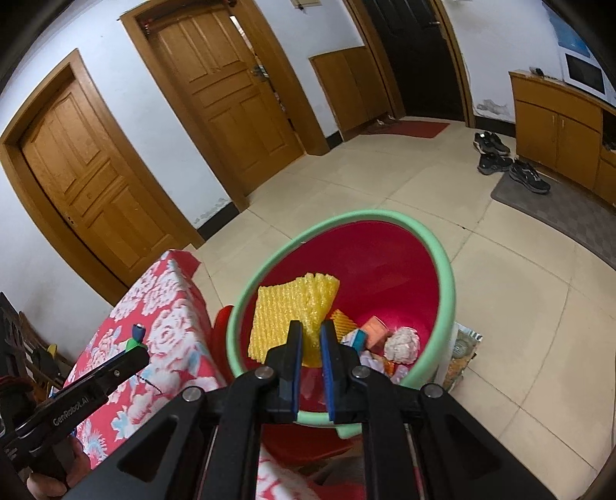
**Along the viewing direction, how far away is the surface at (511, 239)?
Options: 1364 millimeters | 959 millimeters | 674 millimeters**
674 millimeters

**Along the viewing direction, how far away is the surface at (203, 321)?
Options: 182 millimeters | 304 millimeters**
304 millimeters

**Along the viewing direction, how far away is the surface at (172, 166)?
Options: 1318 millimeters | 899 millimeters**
1318 millimeters

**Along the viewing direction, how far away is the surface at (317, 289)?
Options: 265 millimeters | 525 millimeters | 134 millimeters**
134 millimeters

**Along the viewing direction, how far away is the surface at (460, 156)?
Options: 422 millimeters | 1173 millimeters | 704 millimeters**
1173 millimeters

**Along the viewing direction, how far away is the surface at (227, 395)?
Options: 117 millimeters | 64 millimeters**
64 millimeters

